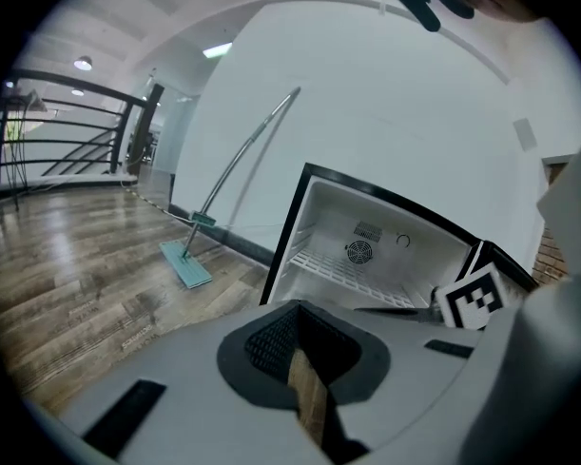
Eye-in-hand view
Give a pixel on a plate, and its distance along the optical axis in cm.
I'd need a view that shows the plate, and this one doesn't.
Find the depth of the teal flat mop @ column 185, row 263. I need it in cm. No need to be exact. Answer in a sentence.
In camera coordinates, the teal flat mop @ column 185, row 263 has a depth of 52cm.
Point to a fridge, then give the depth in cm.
column 371, row 245, 41cm
